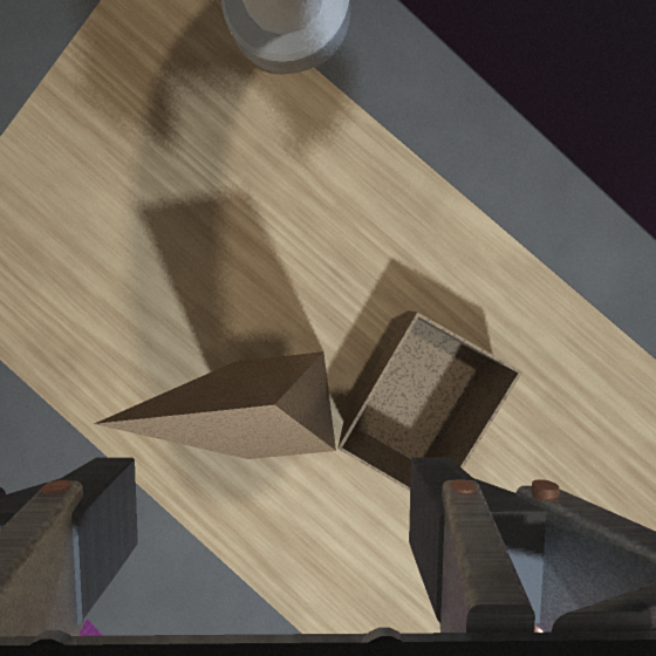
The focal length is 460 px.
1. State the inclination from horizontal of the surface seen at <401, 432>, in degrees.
0
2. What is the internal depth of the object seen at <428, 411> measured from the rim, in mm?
62
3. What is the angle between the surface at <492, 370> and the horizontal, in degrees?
90
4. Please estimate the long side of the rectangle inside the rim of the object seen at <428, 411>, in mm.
93
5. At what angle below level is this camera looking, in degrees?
84
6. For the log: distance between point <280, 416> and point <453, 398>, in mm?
186
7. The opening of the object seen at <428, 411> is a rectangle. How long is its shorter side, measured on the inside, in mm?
67
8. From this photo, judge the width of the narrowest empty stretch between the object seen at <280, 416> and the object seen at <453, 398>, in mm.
8
